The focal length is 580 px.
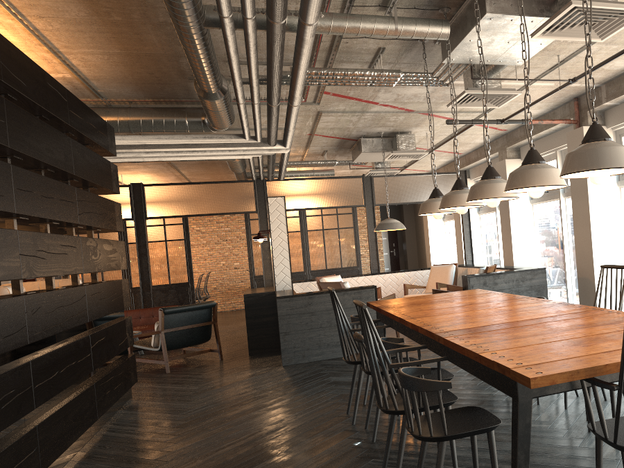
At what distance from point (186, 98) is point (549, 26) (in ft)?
14.5

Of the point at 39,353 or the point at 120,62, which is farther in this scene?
the point at 120,62

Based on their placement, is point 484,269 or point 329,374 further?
point 484,269

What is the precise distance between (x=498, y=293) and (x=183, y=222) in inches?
330

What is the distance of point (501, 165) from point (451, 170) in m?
3.19

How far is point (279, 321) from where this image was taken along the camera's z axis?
7203 mm

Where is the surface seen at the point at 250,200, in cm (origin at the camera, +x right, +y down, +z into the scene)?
(-105, -60, 1144)

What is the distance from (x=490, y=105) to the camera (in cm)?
590

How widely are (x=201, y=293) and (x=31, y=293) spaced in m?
11.9

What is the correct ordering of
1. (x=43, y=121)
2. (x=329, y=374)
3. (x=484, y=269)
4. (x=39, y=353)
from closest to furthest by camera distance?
(x=39, y=353), (x=43, y=121), (x=329, y=374), (x=484, y=269)

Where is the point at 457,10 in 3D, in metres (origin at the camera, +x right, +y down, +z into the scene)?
(1.10, -1.75, 4.43)

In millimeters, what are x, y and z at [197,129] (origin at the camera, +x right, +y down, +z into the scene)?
(-1196, -1150, 7089)

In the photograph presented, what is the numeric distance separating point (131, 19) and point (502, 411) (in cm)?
395

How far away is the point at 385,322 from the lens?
16.4ft

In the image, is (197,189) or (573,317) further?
(197,189)

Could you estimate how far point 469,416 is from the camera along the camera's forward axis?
2648 mm

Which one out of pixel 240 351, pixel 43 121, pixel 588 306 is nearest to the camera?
pixel 588 306

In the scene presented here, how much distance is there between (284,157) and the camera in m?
8.78

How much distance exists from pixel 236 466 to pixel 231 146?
4713 mm

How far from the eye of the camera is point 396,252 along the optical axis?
62.2 feet

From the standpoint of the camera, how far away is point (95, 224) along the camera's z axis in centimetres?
574

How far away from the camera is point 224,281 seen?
52.8 ft

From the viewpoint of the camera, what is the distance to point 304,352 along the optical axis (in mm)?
7206
